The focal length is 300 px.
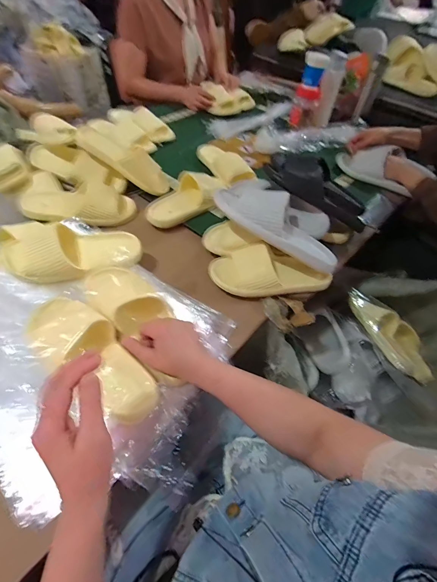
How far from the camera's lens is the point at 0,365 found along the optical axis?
17.58 inches

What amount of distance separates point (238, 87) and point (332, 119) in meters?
0.414

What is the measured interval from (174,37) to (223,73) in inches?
10.40

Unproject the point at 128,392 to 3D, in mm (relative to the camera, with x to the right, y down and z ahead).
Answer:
(-131, 148, 429)

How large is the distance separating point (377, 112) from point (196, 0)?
837mm

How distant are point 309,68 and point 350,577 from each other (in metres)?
1.218

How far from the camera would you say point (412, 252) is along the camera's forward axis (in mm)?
1071

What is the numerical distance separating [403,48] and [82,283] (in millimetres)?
1490

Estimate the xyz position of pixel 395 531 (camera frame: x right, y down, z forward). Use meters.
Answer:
(0.132, 0.179, 0.220)

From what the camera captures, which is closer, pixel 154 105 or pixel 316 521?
pixel 316 521

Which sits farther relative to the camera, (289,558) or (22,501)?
(22,501)

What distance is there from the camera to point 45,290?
1.758 ft

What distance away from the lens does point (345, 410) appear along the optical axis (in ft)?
2.106

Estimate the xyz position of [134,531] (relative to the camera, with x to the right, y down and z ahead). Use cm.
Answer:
(-12.4, 35.4, 43.5)

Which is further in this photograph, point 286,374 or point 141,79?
point 141,79

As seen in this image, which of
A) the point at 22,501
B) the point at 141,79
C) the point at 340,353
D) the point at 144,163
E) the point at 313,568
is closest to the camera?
the point at 313,568

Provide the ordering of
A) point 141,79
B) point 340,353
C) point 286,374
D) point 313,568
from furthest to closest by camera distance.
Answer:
point 141,79
point 340,353
point 286,374
point 313,568

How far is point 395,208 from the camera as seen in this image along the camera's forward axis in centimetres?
87.2

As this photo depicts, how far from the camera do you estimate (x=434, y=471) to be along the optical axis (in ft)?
0.891

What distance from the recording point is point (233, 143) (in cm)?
104.2

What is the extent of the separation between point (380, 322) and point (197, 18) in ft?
4.384

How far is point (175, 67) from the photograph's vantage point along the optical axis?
1201 millimetres

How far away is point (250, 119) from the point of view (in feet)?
3.633
